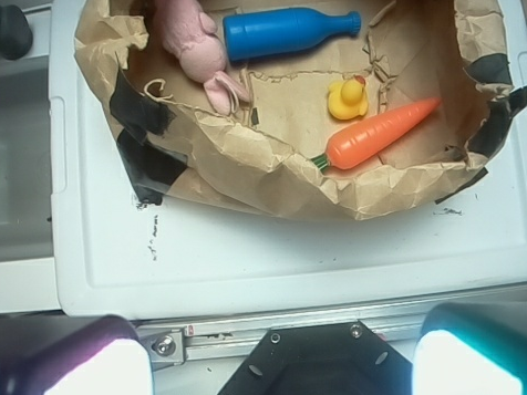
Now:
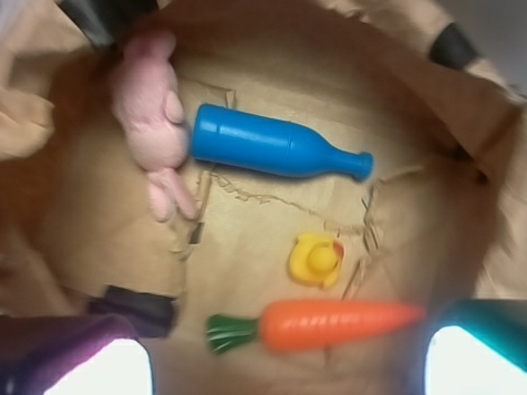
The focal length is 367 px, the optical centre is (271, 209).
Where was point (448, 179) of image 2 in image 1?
[419, 8]
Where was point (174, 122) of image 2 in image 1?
[211, 33]
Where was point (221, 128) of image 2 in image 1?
[246, 28]
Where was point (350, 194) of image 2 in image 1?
[352, 48]
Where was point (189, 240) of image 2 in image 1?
[251, 123]
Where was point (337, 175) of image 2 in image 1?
[337, 38]
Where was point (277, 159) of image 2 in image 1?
[291, 34]
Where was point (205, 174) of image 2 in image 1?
[243, 72]
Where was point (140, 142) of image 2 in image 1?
[192, 56]
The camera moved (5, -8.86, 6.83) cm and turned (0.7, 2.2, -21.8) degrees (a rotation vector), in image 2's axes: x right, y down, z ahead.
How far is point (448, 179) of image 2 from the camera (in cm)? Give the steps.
Same point in image 1: (419, 8)
Lens distortion: too large to triangulate
Estimated depth ≈ 23.3 cm
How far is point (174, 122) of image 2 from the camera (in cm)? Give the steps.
Same point in image 1: (211, 33)
Lens distortion: small
Without the rotation = (211, 33) rotated by (-0.7, -2.2, 21.8) degrees = (266, 26)
Shift in y = 26 - 122 = -96 px
Pixels from centre = 26 - 209 = -183 px
Depth = (focal length * move down - pixels from centre * move ahead) / shift = (367 * (-8.86) - (-183) * 6.83) / (-96) = (-3251.62 - (-1249.89)) / (-96) = -2001.73 / (-96) = 20.9 cm
